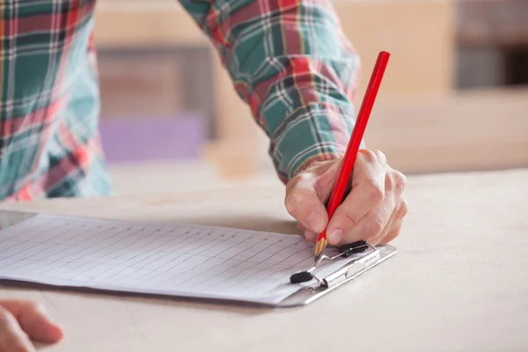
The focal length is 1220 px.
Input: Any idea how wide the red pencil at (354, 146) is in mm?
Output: About 7 millimeters.
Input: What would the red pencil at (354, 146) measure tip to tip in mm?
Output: About 165 millimeters.
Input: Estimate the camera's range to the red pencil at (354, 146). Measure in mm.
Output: About 912 millimeters.
